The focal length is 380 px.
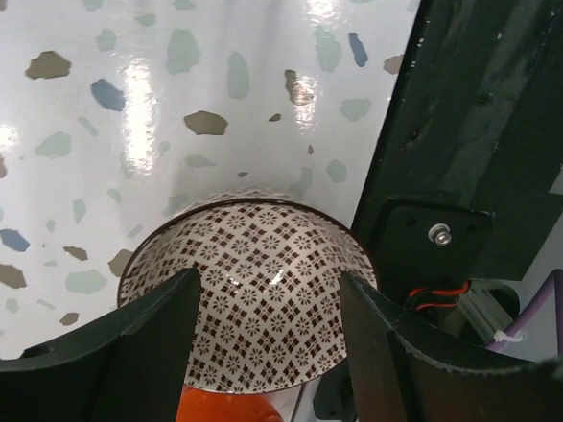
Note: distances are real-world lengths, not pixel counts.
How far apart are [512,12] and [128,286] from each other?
0.696 feet

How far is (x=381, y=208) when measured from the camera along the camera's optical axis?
21.9 centimetres

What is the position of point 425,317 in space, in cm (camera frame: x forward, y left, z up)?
(23.8, -9.3, -6.9)

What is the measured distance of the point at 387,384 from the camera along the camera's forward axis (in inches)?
3.16

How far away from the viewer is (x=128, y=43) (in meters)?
0.16

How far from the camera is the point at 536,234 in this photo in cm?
23.6

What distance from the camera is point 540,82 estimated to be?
18.7 cm

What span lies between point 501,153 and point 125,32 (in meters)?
0.20

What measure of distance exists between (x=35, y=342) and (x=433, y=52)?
0.29 m

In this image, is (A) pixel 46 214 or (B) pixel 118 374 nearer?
(B) pixel 118 374

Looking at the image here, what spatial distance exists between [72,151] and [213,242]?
0.08 metres

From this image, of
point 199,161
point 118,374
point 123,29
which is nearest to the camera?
point 118,374

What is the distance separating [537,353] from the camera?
0.29 m

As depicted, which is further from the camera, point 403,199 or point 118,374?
point 403,199

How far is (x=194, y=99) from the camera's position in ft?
0.59

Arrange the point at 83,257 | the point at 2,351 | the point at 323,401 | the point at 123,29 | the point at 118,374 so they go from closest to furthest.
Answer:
the point at 118,374, the point at 123,29, the point at 83,257, the point at 2,351, the point at 323,401

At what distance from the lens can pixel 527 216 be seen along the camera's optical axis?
228 millimetres

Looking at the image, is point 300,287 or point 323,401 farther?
point 323,401

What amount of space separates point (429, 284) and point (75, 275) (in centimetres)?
22.2

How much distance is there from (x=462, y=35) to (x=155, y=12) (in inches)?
5.52

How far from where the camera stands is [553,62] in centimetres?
18.3

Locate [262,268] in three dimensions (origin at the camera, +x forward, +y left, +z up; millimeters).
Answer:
(219, 11, -33)

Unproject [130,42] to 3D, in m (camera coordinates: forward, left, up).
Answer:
(0.165, 0.066, 0.074)
